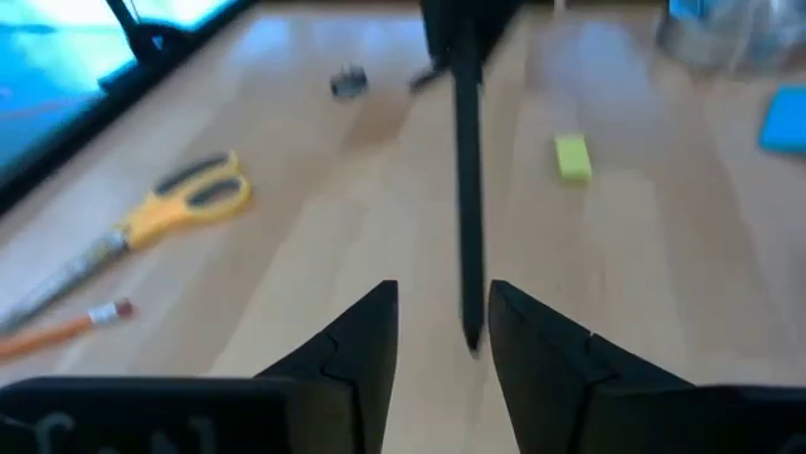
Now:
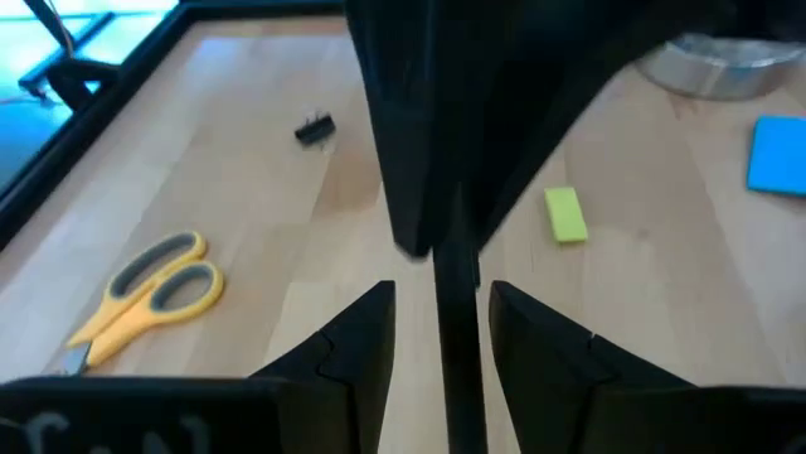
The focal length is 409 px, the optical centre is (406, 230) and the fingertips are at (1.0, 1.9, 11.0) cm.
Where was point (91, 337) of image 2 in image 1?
[134, 222]
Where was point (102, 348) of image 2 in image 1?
[141, 232]
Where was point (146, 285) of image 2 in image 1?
[185, 189]
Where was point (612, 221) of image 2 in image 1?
[618, 167]
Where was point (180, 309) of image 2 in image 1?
[211, 210]
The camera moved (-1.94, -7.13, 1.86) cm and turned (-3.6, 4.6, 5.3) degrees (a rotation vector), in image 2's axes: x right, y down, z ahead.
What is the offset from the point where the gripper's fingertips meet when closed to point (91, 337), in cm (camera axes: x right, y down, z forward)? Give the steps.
Same point in image 1: (134, 222)
Lens distortion: small
Corrected for the turn = (134, 222) rotated by (3.6, -4.6, -5.3) degrees = (83, 223)
Disparity in y = 223 − 337 = -114 px
Pixels from centre = 223 − 230 = -7 px
Depth = (focal length × move down − pixels from centre × move ahead) / disparity = (409 × (-7.13) − (-7) × 1.86) / (-114) = (-2916.17 − (-13.02)) / (-114) = -2903.15 / (-114) = 25.5 cm
Right of the camera ≈ -20.0 cm
Down from the camera ≈ 6.7 cm
Offset = (right, down, depth) − fingertips = (-20.0, 6.7, 25.5) − (1.0, 1.9, 11.0) = (-21.0, 4.8, 14.5) cm
If I closed now, would that point be between the fingertips? no
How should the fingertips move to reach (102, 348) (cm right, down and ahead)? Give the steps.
Same point in image 1: (141, 232)
Lens distortion: small
Corrected for the turn = (141, 232) rotated by (3.6, -4.6, -5.3) degrees = (92, 233)
Disparity in y = 233 − 348 = -115 px
Pixels from centre = 233 − 230 = 3 px
Depth = (focal length × move down − pixels from centre × move ahead) / disparity = (409 × (-7.13) − 3 × 1.86) / (-115) = (-2916.17 − 5.58) / (-115) = -2921.75 / (-115) = 25.4 cm
Right of the camera ≈ -19.1 cm
Down from the camera ≈ 7.5 cm
Offset = (right, down, depth) − fingertips = (-19.1, 7.5, 25.4) − (1.0, 1.9, 11.0) = (-20.1, 5.6, 14.4) cm
If I closed now, would that point be between the fingertips? no
